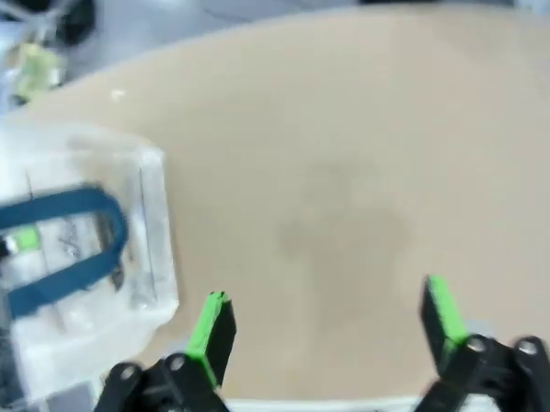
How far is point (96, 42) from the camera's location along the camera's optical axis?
1726 millimetres

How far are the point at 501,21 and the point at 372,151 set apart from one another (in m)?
0.36

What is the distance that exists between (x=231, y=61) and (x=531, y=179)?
0.51 metres

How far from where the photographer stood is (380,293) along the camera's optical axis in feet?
1.45

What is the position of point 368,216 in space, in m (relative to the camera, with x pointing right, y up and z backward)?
(0.129, -0.014, -0.453)

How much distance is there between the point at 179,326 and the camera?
0.49 metres

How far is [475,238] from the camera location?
42.1 centimetres

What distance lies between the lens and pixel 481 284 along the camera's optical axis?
1.356 ft

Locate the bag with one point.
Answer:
[77,260]

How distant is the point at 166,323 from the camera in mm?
495

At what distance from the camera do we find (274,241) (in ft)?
1.57

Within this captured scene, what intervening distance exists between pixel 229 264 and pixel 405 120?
13.12 inches

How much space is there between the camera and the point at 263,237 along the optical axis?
1.578ft

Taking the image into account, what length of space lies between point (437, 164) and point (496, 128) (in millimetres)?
121

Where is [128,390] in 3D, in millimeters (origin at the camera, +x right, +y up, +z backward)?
(-43, -54, -81)
